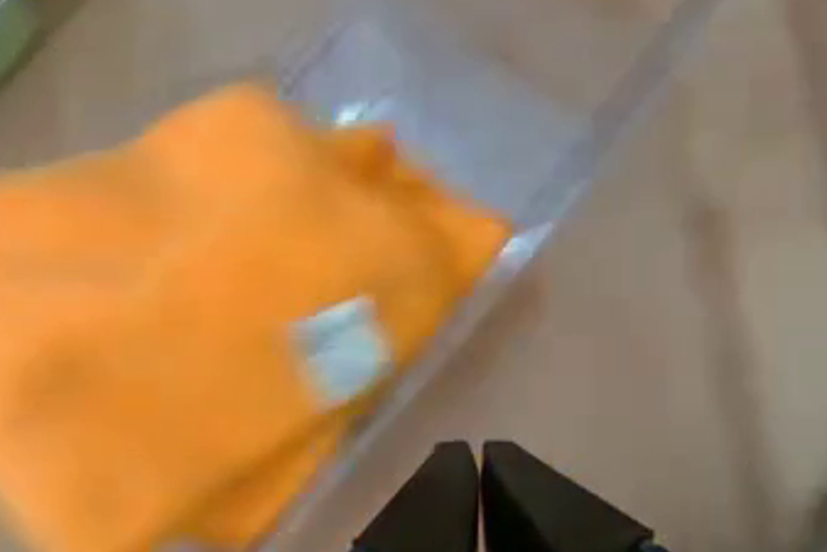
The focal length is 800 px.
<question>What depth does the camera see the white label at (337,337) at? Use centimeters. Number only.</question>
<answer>22.5</answer>
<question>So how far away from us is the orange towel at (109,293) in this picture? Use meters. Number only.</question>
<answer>0.208</answer>
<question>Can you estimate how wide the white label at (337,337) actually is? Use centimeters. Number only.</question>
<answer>2.3</answer>
